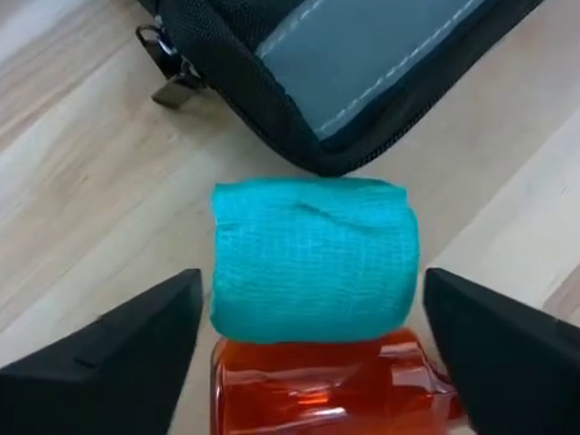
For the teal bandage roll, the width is 2.0 in.
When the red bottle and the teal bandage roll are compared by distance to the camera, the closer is the teal bandage roll.
